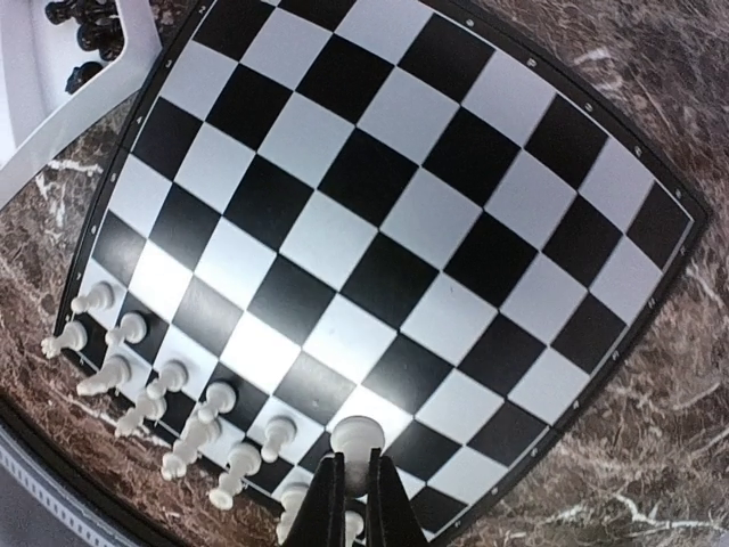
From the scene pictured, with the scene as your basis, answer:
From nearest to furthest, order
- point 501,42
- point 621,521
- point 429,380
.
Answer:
point 501,42 → point 429,380 → point 621,521

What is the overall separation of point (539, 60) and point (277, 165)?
0.124 m

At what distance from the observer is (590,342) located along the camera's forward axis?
160 millimetres

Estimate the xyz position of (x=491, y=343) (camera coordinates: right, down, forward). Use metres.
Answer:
(0.061, 0.031, 0.166)

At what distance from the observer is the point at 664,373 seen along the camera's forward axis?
0.571ft

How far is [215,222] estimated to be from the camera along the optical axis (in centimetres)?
17.0

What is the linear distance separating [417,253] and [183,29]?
15.7 centimetres

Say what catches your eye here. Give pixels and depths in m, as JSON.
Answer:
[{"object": "white pawn", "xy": [355, 435], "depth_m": 0.109}]

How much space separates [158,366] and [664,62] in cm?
32.1

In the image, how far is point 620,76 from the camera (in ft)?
0.485

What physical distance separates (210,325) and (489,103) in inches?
6.40

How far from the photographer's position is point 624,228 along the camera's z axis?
14.8 centimetres

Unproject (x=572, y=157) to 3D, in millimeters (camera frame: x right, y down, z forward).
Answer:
(94, -50, 145)

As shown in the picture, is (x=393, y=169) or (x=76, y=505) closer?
(x=393, y=169)

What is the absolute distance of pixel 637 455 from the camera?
0.609 feet

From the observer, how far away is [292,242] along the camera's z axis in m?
0.167

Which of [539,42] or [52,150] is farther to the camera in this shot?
[52,150]

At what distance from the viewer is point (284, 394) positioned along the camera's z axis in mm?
183
